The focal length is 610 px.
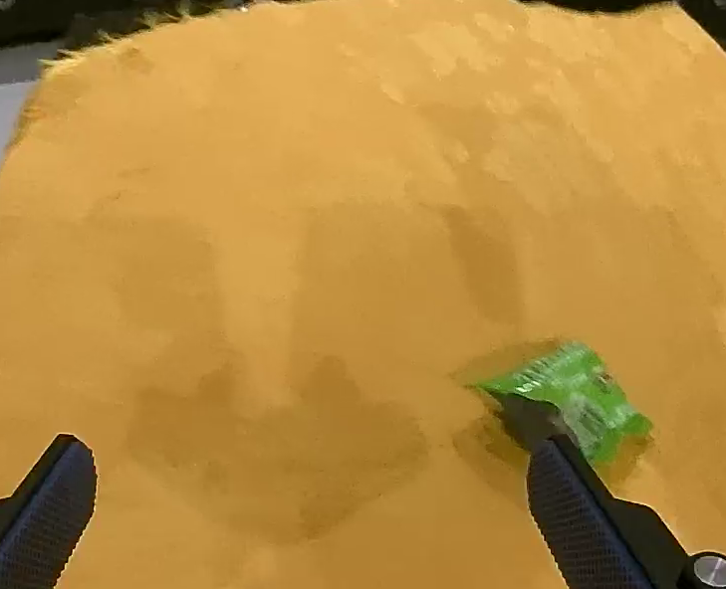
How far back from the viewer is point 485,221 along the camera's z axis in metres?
0.295

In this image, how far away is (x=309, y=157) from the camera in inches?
12.42

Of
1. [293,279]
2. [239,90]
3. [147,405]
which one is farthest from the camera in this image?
[239,90]

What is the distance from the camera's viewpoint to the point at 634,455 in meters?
0.218

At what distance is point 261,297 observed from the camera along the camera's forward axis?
0.830 feet

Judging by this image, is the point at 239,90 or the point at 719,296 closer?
the point at 719,296

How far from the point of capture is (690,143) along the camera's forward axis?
366mm

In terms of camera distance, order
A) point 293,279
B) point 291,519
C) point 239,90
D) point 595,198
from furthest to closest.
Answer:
point 239,90
point 595,198
point 293,279
point 291,519

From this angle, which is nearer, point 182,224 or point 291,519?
point 291,519

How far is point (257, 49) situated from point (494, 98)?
0.161m

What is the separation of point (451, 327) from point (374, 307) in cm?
3.3

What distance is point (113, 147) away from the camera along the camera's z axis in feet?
1.020

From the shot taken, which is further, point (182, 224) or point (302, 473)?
point (182, 224)

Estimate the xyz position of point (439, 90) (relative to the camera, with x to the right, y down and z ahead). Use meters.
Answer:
(0.050, -0.129, 0.372)

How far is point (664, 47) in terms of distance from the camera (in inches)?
18.50

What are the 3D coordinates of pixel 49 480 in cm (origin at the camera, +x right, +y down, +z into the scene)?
(-5.1, 3.1, 8.9)

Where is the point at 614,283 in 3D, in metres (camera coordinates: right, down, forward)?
(0.120, -0.005, 0.276)

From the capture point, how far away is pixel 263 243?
0.273 meters

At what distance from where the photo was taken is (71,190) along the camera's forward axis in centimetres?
28.7

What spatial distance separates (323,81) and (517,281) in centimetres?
18.5

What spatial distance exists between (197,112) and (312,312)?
0.160 m

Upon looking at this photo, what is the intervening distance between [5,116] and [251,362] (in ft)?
3.410

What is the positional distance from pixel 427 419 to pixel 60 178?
0.223m
